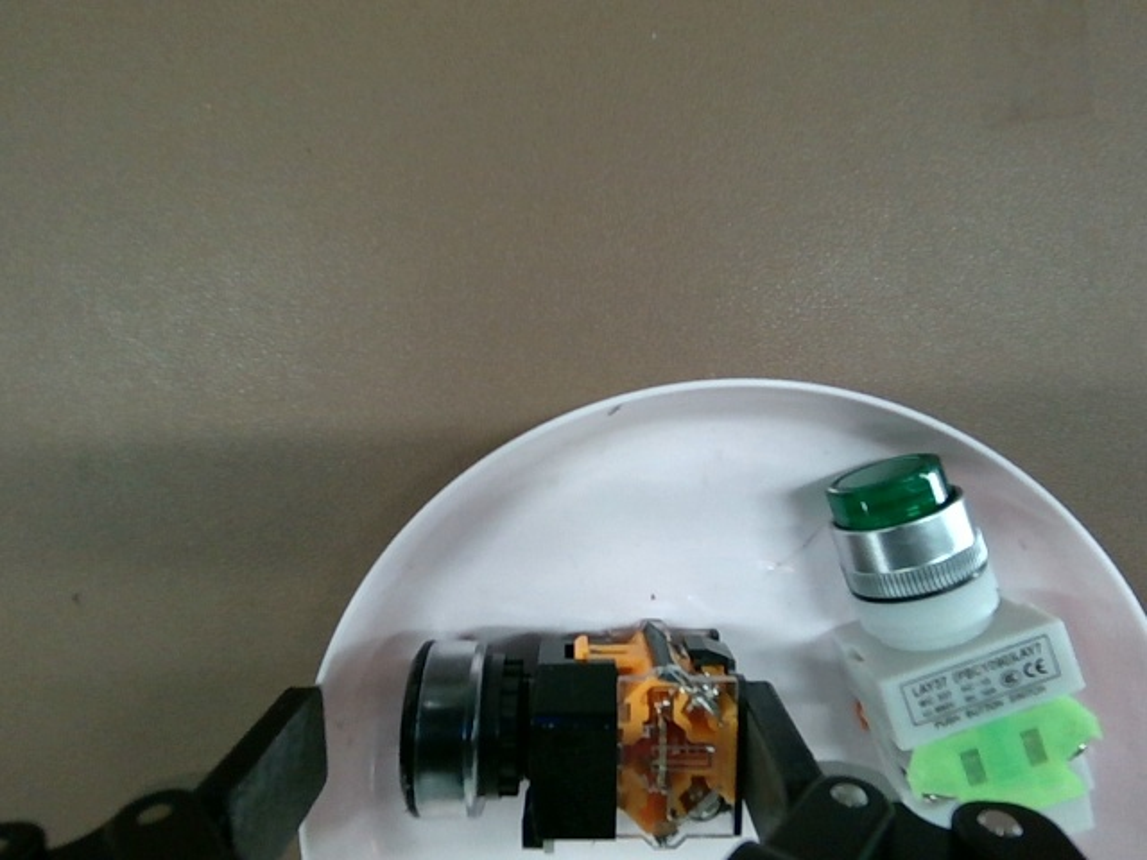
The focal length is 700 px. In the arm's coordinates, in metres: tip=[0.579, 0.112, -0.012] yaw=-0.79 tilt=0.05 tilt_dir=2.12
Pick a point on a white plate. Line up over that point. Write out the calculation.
White plate: at (667, 502)
Going straight down, the gripper lands at: (535, 700)
Offset right in the picture: about 0.032 m
Offset up in the picture: about 0.048 m
Picture right, in the arm's axes = (cos(yaw), sin(yaw)) = (cos(-0.79), sin(-0.79)) = (0.704, -0.710)
Picture up, in the arm's axes = (-sin(yaw), cos(yaw)) = (0.710, 0.704)
Move = offset right * picture right + offset up * picture up = 0.032 * (0.704, -0.710) + 0.048 * (0.710, 0.704) = (0.057, 0.011) m
Target = tip + move = (0.579, 0.112) + (0.057, 0.011) = (0.636, 0.123) m
Distance to move = sqrt(0.057^2 + 0.011^2) = 0.058 m
Lined up before the move (within 0.02 m)? 0.058 >= 0.02, so no
